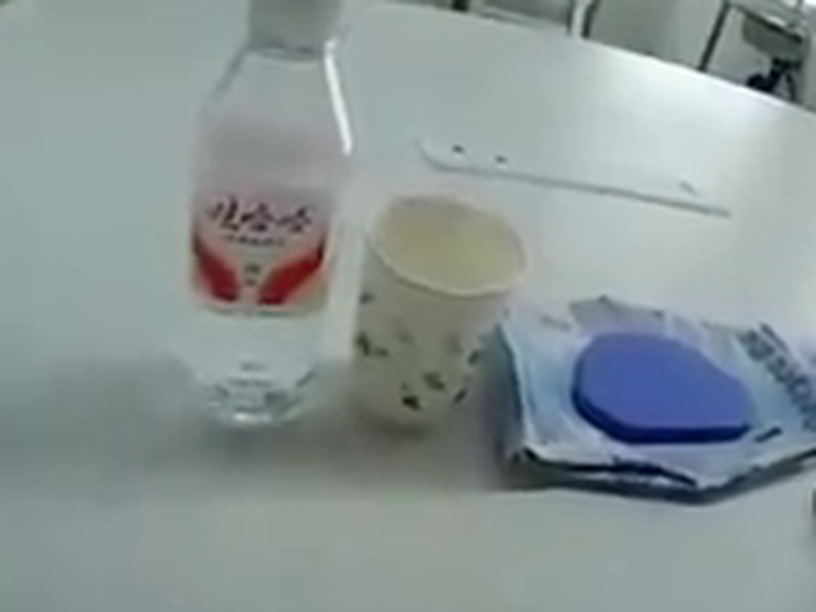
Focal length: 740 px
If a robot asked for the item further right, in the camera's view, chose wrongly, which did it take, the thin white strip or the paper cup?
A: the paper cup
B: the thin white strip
A: the paper cup

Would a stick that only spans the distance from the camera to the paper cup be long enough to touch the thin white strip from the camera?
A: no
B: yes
A: no

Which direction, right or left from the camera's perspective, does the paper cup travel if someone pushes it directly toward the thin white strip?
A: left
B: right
B: right

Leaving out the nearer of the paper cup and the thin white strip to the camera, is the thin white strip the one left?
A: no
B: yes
B: yes

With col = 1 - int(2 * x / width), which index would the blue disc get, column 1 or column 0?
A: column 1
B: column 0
B: column 0

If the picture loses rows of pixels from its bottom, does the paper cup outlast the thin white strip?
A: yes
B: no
B: no

